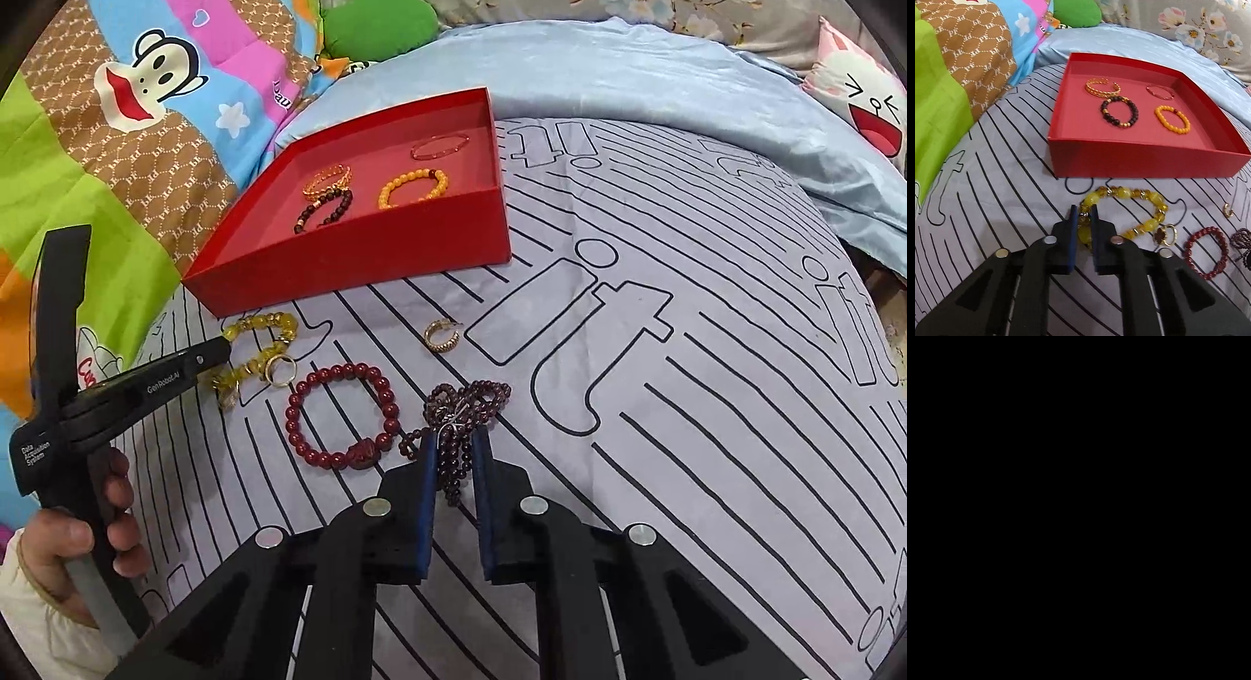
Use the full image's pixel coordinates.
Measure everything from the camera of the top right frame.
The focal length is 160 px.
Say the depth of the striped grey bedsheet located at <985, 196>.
Approximately 126 millimetres.
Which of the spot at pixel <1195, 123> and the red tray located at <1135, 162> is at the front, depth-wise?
The red tray located at <1135, 162>.
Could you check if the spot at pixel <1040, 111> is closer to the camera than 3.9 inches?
No.
